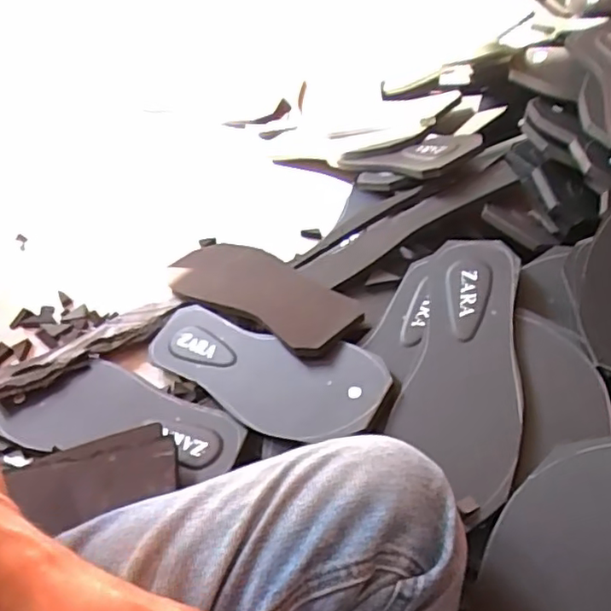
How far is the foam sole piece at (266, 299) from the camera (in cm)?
61.6
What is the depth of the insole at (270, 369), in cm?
54.6
